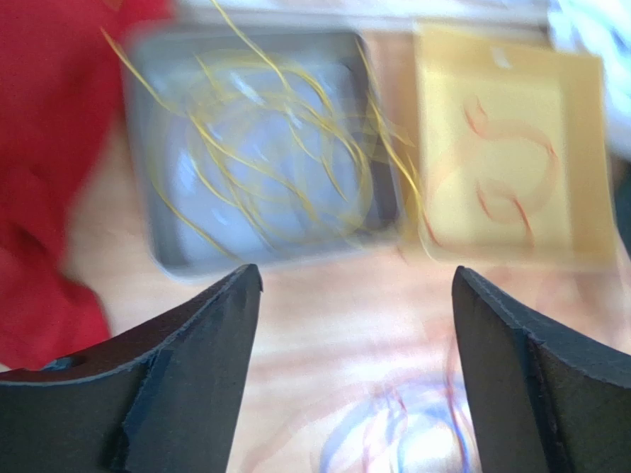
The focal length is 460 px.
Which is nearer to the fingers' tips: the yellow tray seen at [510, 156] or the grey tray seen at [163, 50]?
The grey tray
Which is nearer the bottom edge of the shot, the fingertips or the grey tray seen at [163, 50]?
The fingertips
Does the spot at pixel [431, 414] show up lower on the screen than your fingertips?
Yes
